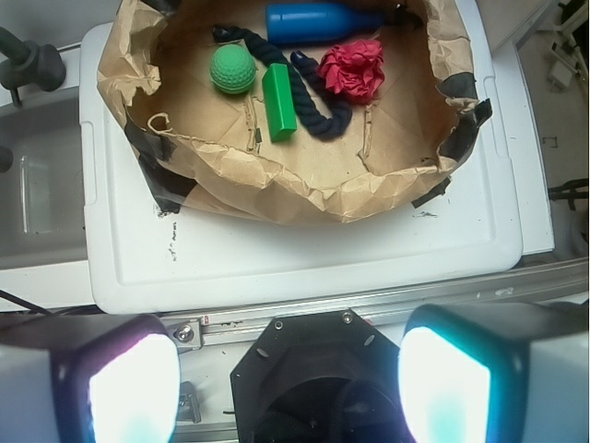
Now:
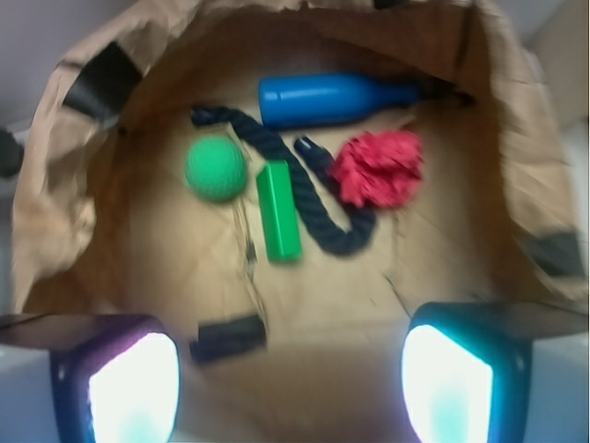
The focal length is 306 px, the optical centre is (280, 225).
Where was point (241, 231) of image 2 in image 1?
[250, 118]
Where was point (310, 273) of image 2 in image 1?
[302, 151]
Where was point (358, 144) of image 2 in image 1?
[338, 50]
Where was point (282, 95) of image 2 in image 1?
[284, 17]
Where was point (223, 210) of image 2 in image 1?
[236, 105]
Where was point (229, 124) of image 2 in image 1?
[242, 39]
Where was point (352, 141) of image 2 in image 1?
[334, 48]
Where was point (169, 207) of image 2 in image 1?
[194, 102]
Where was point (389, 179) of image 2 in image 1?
[360, 76]
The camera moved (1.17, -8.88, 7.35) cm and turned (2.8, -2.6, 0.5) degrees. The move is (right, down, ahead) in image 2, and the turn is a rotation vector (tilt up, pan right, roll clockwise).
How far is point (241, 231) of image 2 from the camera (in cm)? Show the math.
Same point in image 1: (250, 118)
Lens distortion: small
Without the rotation = (250, 118) rotated by (-2.8, 2.6, -0.5) degrees = (263, 135)
Parallax in y = 135 − 231 = -96 px
Pixels from centre = 135 − 225 = -90 px
Depth = (focal length × move down − pixels from centre × move ahead) ÷ parallax = (306 × (-8.88) − (-90) × 7.35) ÷ (-96) = (-2717.28 − (-661.5)) ÷ (-96) = -2055.78 ÷ (-96) = 21.4 cm
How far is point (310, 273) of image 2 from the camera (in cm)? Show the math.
Same point in image 1: (302, 151)
Lens distortion: small
Without the rotation = (302, 151) rotated by (-2.8, 2.6, -0.5) degrees = (315, 166)
Parallax in y = 166 − 273 = -107 px
Pixels from centre = 166 − 225 = -59 px
Depth = (focal length × move down − pixels from centre × move ahead) ÷ parallax = (306 × (-8.88) − (-59) × 7.35) ÷ (-107) = (-2717.28 − (-433.65)) ÷ (-107) = -2283.63 ÷ (-107) = 21.3 cm
